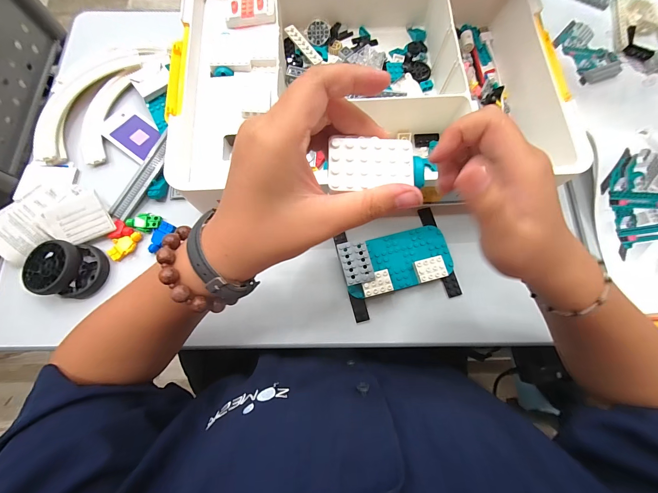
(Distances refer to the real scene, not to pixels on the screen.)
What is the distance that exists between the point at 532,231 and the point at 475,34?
407 millimetres

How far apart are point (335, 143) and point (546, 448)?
10.02 inches

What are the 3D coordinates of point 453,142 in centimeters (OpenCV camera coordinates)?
(7.4, -6.2, 16.8)

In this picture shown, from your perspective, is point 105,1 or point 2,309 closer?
point 2,309

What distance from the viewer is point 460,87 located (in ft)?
1.050

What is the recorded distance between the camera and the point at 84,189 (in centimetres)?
34.0

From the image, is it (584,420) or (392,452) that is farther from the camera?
(584,420)

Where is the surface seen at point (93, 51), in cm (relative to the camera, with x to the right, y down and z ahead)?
(-34.3, -28.5, 41.3)

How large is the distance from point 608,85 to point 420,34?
0.274m

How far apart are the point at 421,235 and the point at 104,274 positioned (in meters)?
0.366

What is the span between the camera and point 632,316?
225 mm

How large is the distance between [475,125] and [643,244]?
37.1cm

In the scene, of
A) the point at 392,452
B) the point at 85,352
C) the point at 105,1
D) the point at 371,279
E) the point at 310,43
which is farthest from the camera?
the point at 105,1

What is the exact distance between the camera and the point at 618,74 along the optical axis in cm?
40.7

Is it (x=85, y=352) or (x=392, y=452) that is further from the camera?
(x=85, y=352)

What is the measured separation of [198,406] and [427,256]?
0.899ft

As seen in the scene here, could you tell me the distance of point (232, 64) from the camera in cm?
32.7

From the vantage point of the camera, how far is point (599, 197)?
346mm

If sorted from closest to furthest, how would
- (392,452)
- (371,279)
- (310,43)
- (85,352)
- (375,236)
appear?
(392,452)
(85,352)
(371,279)
(375,236)
(310,43)

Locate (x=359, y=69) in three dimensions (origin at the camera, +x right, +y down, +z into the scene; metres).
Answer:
(0.015, -0.087, 0.139)

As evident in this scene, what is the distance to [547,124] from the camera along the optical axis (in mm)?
327

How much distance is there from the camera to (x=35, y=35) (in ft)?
3.099

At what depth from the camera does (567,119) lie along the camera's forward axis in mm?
299
